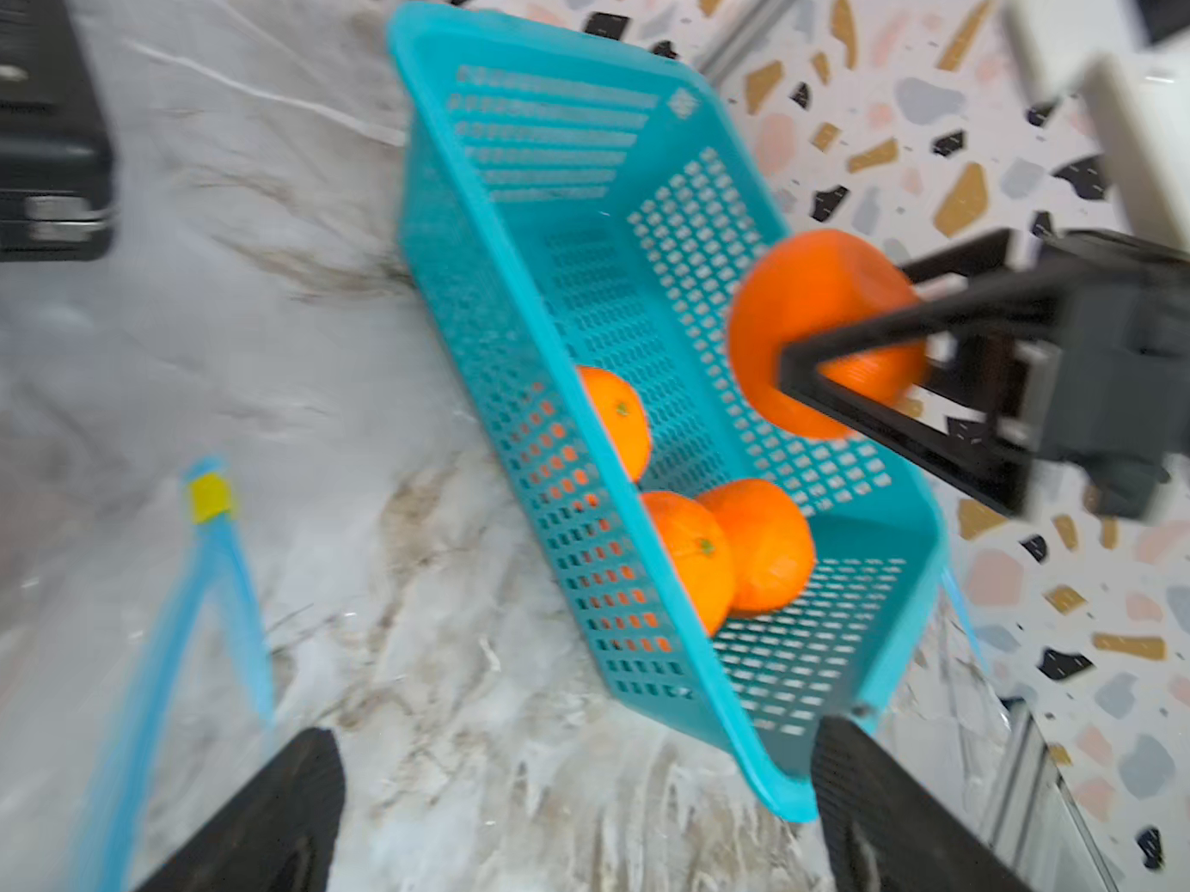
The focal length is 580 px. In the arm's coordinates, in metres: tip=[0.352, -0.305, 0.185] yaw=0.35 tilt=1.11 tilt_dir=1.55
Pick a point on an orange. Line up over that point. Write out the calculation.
Orange: at (763, 522)
Spot straight below the gripper: (309, 767)
Error right in the image ≈ 0.193 m
Error up in the image ≈ 0.109 m
Image right, in the arm's axes = (cos(yaw), sin(yaw)) = (cos(0.35), sin(0.35)) = (0.939, 0.343)
Image up, in the arm's axes = (-sin(yaw), cos(yaw)) = (-0.343, 0.939)
Move = error right · image right + error up · image up = 0.193 · (0.939, 0.343) + 0.109 · (-0.343, 0.939) = (0.144, 0.169) m
New position = tip + move = (0.352, -0.305) + (0.144, 0.169) = (0.496, -0.136) m
Length of the move = √(0.144² + 0.169²) = 0.222 m
Lined up to begin with (within 0.02 m)? 0.222 ≥ 0.02, so no
